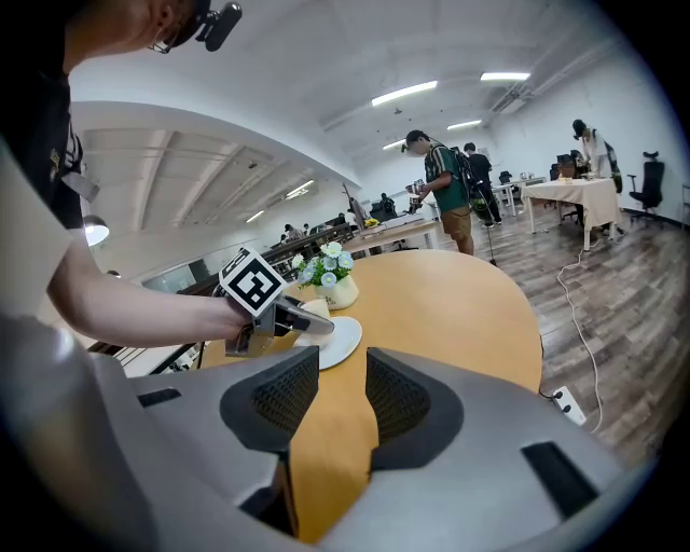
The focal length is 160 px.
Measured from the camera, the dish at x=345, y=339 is 31 centimetres away.
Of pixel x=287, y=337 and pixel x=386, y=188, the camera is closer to pixel x=287, y=337.
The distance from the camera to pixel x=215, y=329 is 20 centimetres.
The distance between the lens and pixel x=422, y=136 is 119 centimetres.
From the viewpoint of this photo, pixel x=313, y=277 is 42 centimetres away.
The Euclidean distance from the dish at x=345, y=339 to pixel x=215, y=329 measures 23 centimetres.
